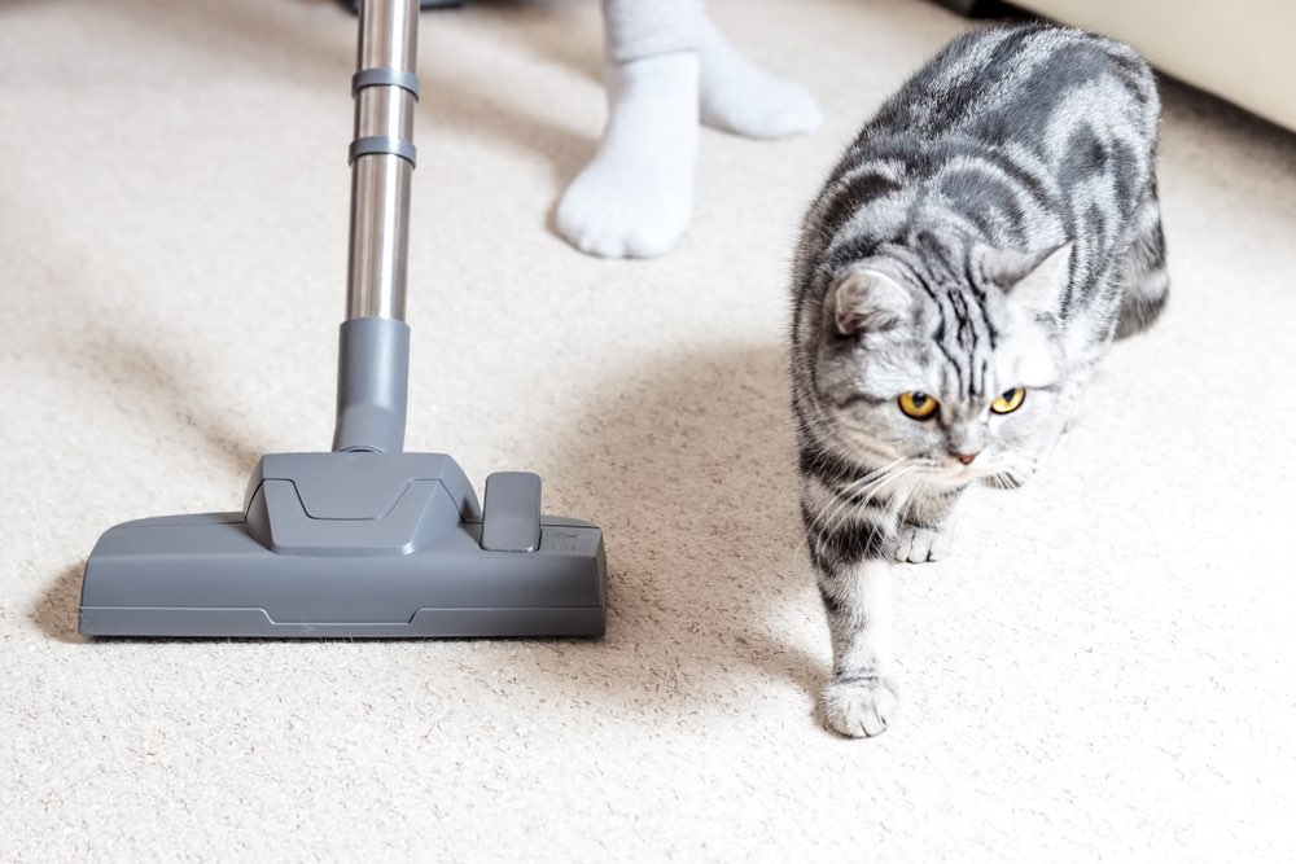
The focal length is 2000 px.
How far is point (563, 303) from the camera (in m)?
1.324
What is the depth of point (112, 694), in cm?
98.9
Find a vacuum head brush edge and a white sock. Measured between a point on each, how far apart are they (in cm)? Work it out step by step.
Vacuum head brush edge: pixel (353, 561), depth ≈ 99.2 cm
White sock: pixel (638, 162), depth ≈ 142.6 cm
Gap across the image ≈ 29.3 cm
Depth gap = 142.6 − 99.2 = 43.4 cm
Distance = √(gap across the image² + depth gap²) = √(29.3² + 43.4²) = 52.4 cm
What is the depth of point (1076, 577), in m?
1.089
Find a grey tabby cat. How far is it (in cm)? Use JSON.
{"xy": [962, 308], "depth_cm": 94.1}
